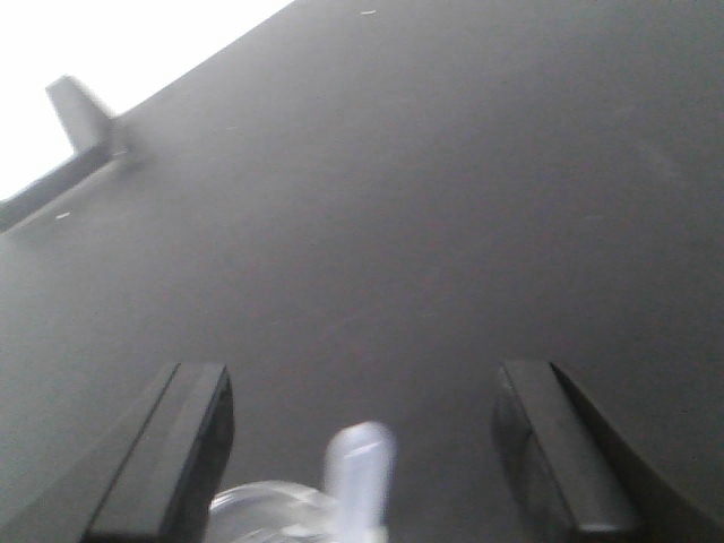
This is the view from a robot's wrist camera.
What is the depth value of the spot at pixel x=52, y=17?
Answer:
0.532 m
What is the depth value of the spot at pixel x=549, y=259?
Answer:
0.257 m
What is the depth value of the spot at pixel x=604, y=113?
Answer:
0.297 m
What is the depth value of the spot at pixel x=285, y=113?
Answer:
0.448 m
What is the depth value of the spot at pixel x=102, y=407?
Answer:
0.336 m
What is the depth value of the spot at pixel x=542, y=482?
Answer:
0.087 m
